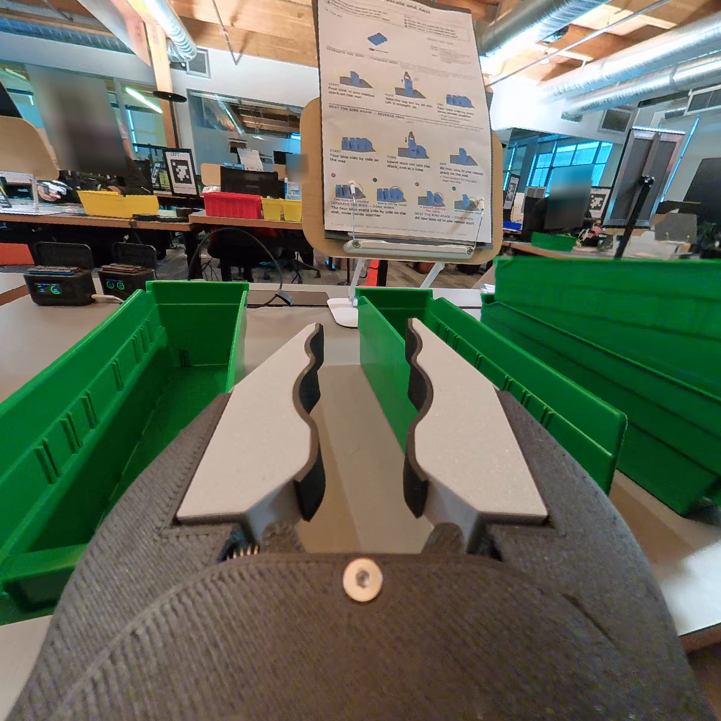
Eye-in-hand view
Say which is nearer to the lens: the point at x=574, y=519 or the point at x=6, y=336.
Answer:
The point at x=574, y=519 is nearer the lens.
If I drew a straight line from the point at x=574, y=519 to the point at x=449, y=96, how long would it be?
Answer:
~67 cm
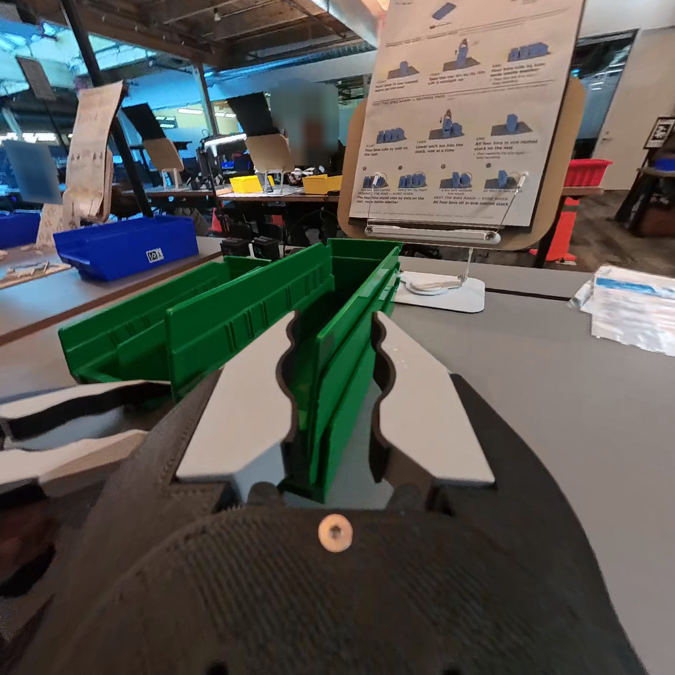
Say which is nearer to the lens: the point at x=515, y=234 or the point at x=237, y=306.
Answer:
The point at x=237, y=306 is nearer the lens.
If I drew a straight line from the point at x=643, y=429 to the point at x=237, y=306, how long would it be?
Answer:
~42 cm
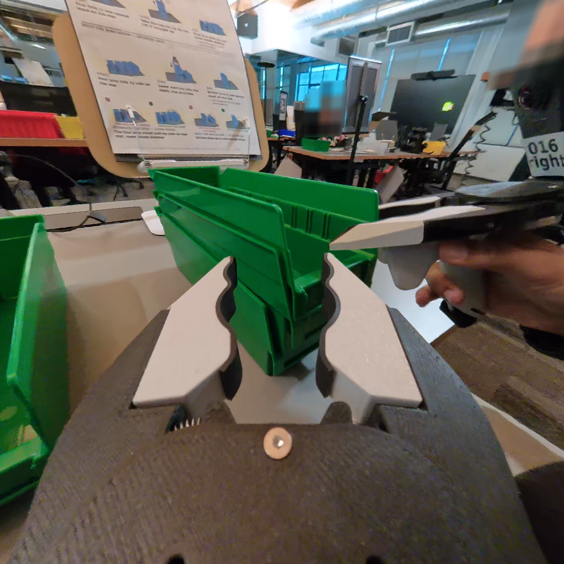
Say which is nearer to the lens: the point at x=103, y=187 or the point at x=222, y=13.
Answer:
The point at x=222, y=13 is nearer the lens.
If I drew a straight line from the point at x=95, y=398 to the point at x=525, y=363, how long would it be?
Answer:
~177 cm
